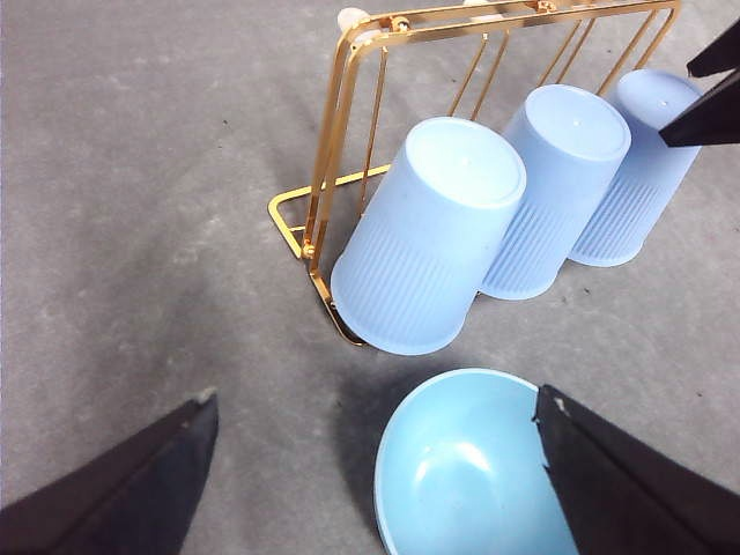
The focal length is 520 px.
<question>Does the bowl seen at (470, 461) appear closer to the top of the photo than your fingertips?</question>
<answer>no</answer>
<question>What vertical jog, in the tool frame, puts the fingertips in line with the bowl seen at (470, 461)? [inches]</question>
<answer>down: 5.3 in</answer>
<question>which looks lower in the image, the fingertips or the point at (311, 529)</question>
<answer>the point at (311, 529)</answer>
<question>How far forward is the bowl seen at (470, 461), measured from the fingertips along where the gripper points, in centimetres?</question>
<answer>~14.1 cm</answer>
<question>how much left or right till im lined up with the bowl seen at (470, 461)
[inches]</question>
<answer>right: 2.0 in</answer>
